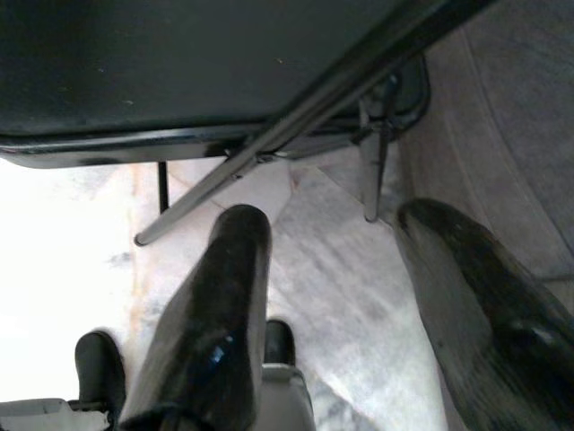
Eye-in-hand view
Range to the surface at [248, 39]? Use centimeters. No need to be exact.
About 31cm.
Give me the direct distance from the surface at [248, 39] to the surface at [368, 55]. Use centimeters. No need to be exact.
18cm or so.
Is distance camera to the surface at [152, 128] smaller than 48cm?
yes
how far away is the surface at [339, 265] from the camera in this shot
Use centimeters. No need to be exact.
Somewhere near 69cm.
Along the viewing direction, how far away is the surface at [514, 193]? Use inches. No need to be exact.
Around 13in.
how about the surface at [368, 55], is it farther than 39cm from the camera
no
